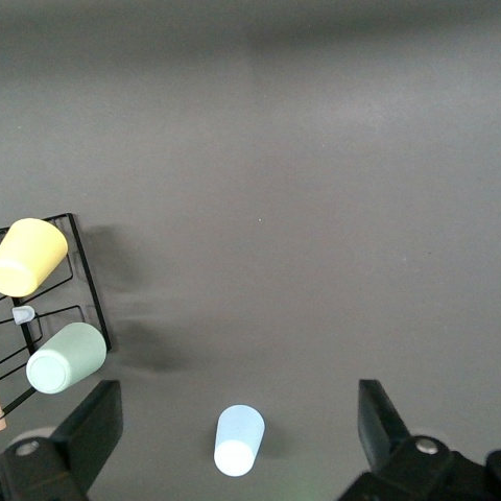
- How much is the width of the green cup seen at (64, 357)? Give it in mm. Digits only.
= 66
- Does the blue cup seen at (237, 438) have a width larger than 160mm? (Y/N)
= N
- Depth-wise, the blue cup seen at (237, 438) or the holder seen at (21, 317): which comes first?
= holder
- How long does the blue cup seen at (237, 438) measure from end to end? Give it in mm. Digits only.
= 102
- please estimate depth for the green cup seen at (64, 357)
Give it in mm. Digits only.
= 495
- Range to the yellow cup seen at (24, 257)? Give it in mm. Digits only.
= 486
